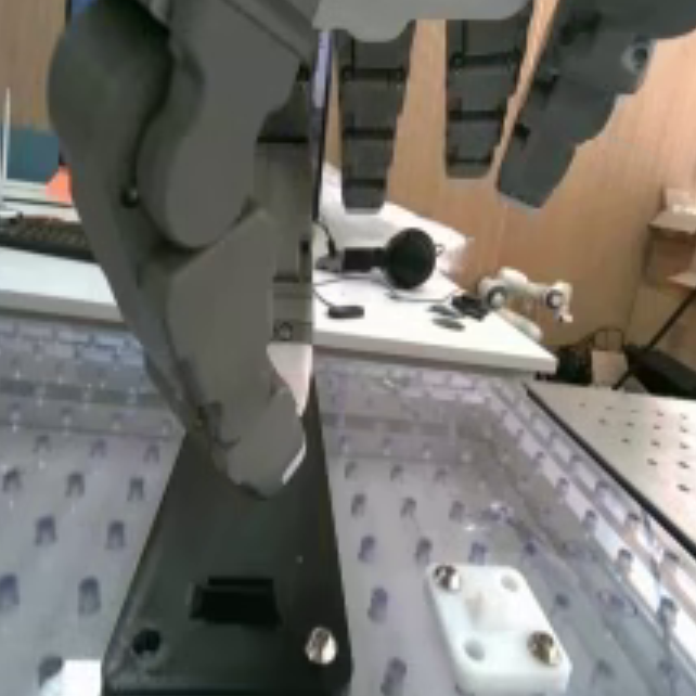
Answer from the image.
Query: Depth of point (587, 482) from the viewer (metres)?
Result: 0.260 metres
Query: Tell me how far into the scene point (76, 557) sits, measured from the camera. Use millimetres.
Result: 158 millimetres
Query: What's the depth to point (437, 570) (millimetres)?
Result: 168 millimetres
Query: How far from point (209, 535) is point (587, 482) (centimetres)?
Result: 21.4 centimetres
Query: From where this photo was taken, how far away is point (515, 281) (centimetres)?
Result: 251.5 centimetres
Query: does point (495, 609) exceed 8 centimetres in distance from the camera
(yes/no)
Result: yes
